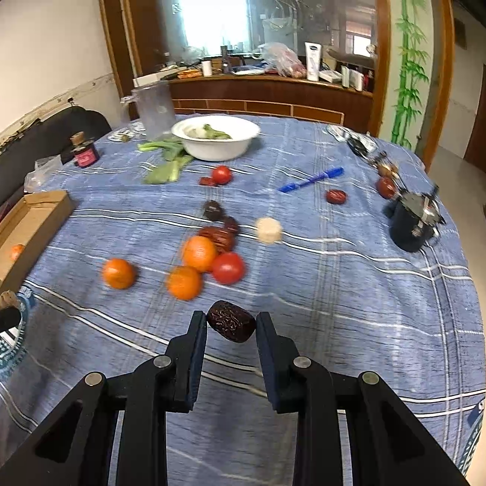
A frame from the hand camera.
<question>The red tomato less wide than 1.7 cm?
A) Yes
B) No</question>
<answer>B</answer>
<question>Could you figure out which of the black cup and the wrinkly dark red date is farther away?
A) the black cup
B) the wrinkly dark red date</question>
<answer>A</answer>
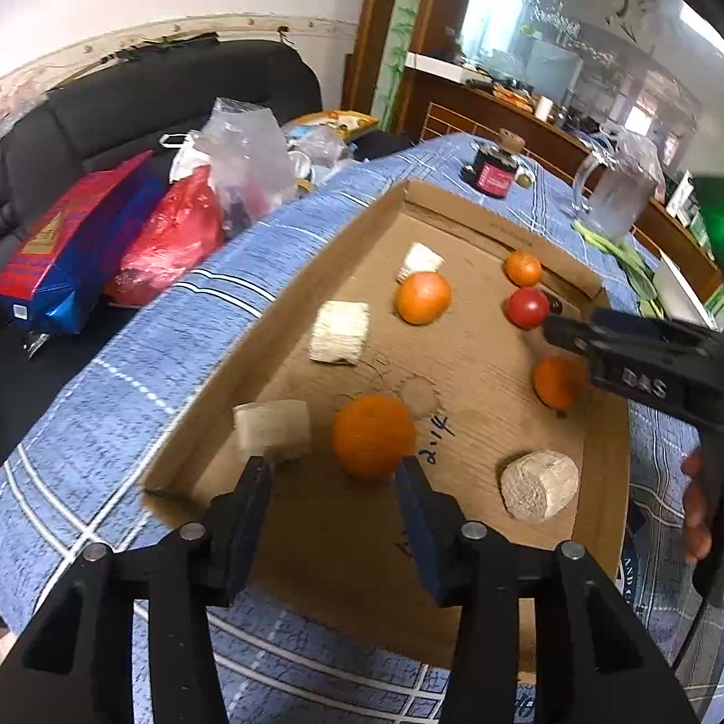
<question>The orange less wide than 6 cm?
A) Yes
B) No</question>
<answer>A</answer>
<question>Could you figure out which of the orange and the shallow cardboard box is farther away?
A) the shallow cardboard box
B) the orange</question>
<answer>A</answer>
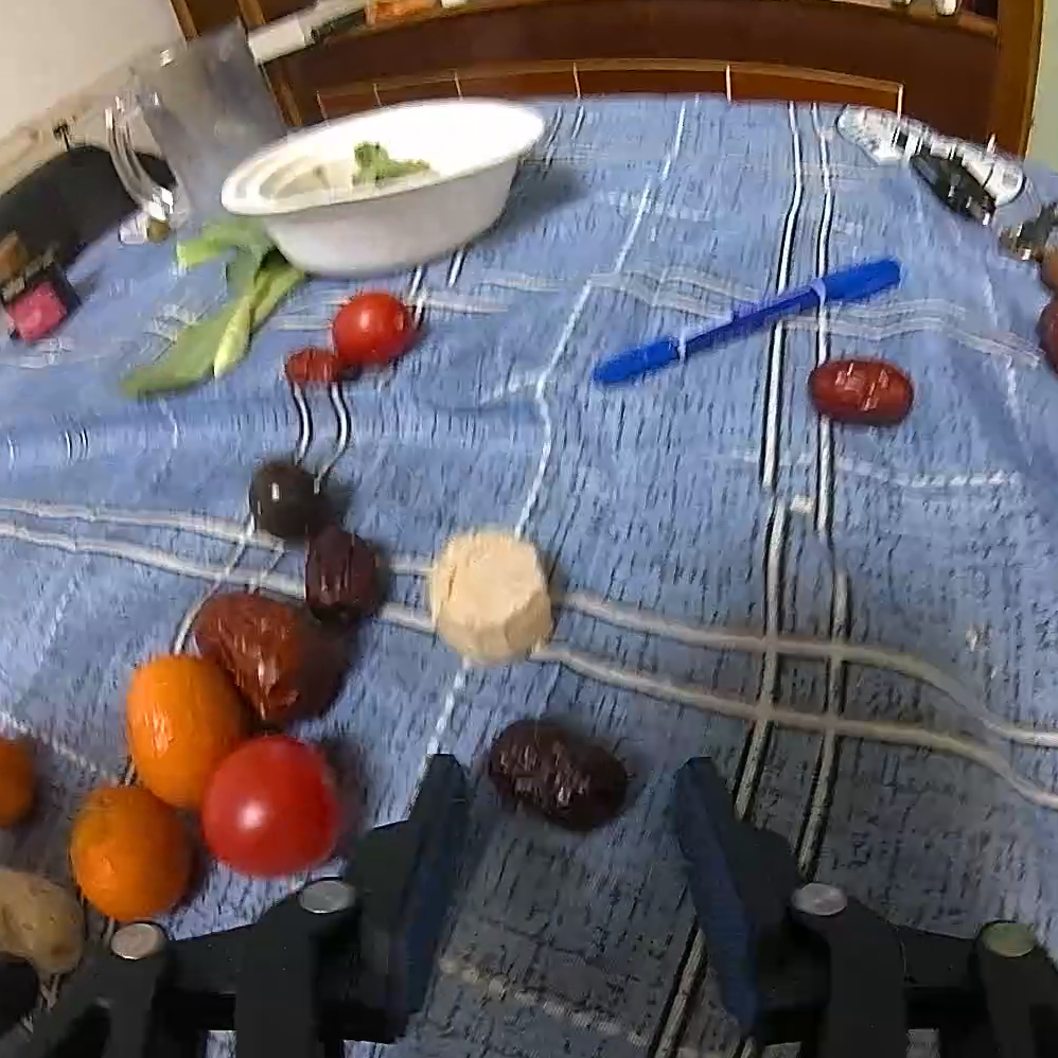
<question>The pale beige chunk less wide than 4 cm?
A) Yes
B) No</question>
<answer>A</answer>
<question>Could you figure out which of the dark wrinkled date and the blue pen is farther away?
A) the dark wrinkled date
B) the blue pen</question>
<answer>B</answer>
